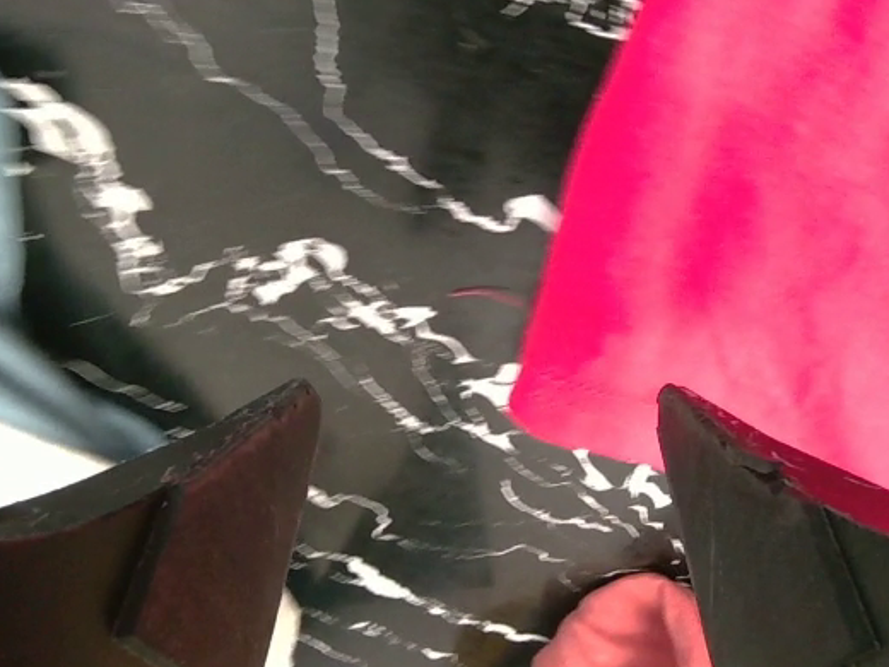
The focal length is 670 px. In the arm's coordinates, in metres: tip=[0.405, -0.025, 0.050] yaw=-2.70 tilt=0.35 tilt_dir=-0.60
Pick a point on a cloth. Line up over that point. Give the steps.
Cloth: at (800, 233)
Where the gripper would land: (516, 310)
Offset right in the picture ≈ 0.065 m
Offset up in the picture ≈ 0.031 m
Picture right, in the arm's axes = (cos(yaw), sin(yaw)) = (cos(-2.70), sin(-2.70)) = (-0.904, -0.427)
Picture up, in the arm's axes = (-sin(yaw), cos(yaw)) = (0.427, -0.904)
Move = offset right * picture right + offset up * picture up = 0.065 * (-0.904, -0.427) + 0.031 * (0.427, -0.904) = (-0.046, -0.056) m
Target = tip + move = (0.405, -0.025) + (-0.046, -0.056) = (0.359, -0.081) m
Distance to move = sqrt((-0.046)^2 + (-0.056)^2) = 0.072 m
Lined up before moving (within 0.02 m)? 0.072 >= 0.02, so no
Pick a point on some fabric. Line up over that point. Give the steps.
Fabric: at (0, 375)
Where the gripper would land: (516, 310)
Offset right in the picture ≈ -0.155 m
Offset up in the picture ≈ -0.031 m
Picture right, in the arm's axes = (cos(yaw), sin(yaw)) = (cos(-2.70), sin(-2.70)) = (-0.904, -0.427)
Picture up, in the arm's axes = (-sin(yaw), cos(yaw)) = (0.427, -0.904)
Move = offset right * picture right + offset up * picture up = -0.155 * (-0.904, -0.427) + (-0.031) * (0.427, -0.904) = (0.127, 0.094) m
Target = tip + move = (0.405, -0.025) + (0.127, 0.094) = (0.532, 0.069) m
Distance to move = sqrt(0.127^2 + 0.094^2) = 0.158 m
Lined up before moving (within 0.02 m)? 0.158 >= 0.02, so no
